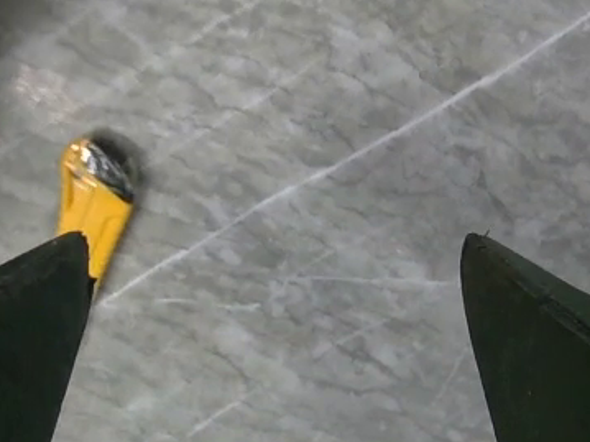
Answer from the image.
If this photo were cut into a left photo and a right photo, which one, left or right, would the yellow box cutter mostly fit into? Left.
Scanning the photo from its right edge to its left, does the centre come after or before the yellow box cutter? Before.
